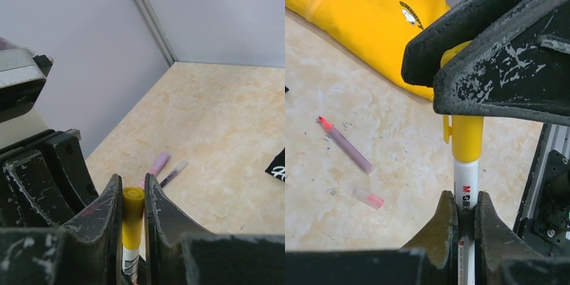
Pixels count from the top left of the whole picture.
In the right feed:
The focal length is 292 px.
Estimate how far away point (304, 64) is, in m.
0.432
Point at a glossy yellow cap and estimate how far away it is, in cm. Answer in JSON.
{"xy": [466, 138], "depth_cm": 9.9}
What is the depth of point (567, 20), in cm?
8.8
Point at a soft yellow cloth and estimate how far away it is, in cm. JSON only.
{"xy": [374, 27], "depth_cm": 48.5}
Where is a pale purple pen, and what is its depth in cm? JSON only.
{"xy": [347, 145], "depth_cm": 40.1}
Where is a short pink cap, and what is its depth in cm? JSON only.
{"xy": [368, 198], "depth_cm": 38.8}
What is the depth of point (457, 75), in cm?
7.7
